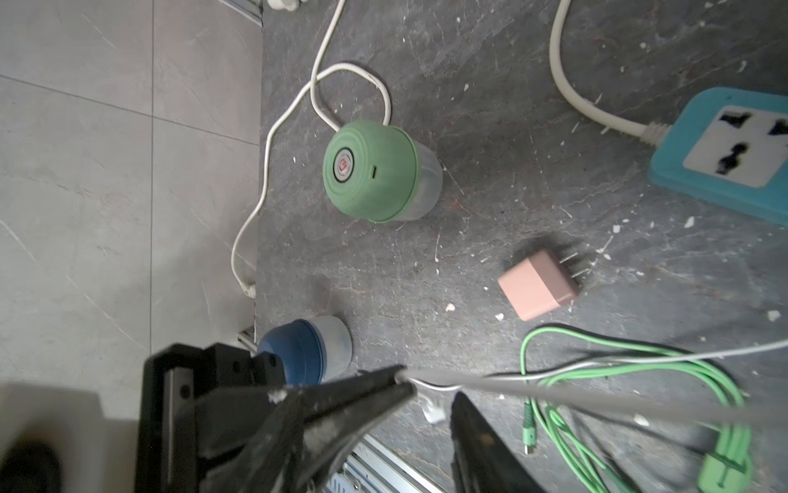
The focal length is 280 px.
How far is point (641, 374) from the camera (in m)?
0.200
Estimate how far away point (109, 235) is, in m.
0.506
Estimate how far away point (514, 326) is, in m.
0.257
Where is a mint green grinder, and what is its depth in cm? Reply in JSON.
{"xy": [381, 170], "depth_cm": 22.8}
